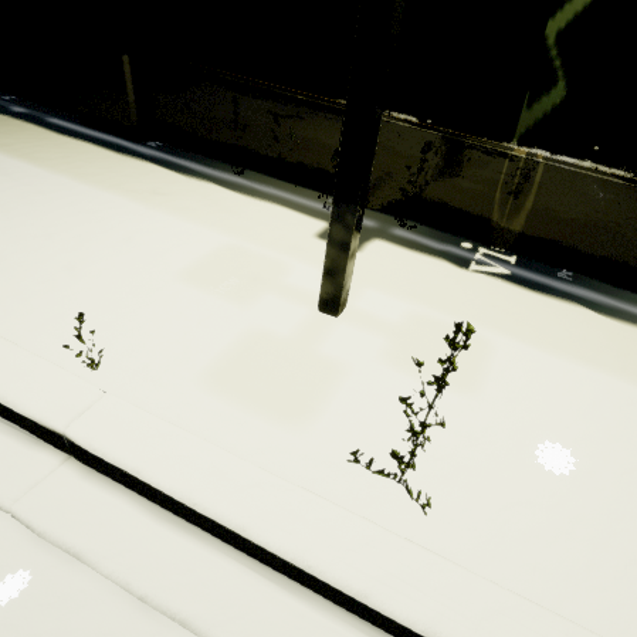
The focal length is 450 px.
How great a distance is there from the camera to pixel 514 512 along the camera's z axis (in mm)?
2332

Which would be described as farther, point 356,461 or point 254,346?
point 254,346

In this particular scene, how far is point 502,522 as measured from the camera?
2283 mm

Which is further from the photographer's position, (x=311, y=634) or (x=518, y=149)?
(x=518, y=149)

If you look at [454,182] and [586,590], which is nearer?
[586,590]

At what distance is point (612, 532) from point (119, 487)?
267cm

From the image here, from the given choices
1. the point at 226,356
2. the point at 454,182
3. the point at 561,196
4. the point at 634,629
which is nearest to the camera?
the point at 634,629

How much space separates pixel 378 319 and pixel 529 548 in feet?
6.33

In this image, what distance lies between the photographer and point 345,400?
2867mm

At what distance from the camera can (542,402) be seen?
3.06 metres

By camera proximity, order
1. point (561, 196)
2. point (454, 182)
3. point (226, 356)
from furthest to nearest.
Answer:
point (454, 182) → point (561, 196) → point (226, 356)

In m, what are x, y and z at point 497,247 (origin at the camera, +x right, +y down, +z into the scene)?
(1.89, -0.72, 4.88)

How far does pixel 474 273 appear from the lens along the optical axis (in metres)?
4.41

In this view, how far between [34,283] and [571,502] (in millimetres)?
3908

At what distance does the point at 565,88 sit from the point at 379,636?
445cm

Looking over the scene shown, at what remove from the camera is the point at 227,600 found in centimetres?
199

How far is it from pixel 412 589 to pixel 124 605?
1.35 meters

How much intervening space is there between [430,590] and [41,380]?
7.92 ft

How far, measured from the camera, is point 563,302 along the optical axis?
4.16 m

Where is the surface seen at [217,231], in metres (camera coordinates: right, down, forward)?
(-0.95, -0.79, 4.44)

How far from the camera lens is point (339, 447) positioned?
256 centimetres

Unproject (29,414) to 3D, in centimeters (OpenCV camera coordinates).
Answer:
(-161, 55, 249)

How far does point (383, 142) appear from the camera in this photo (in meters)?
4.90
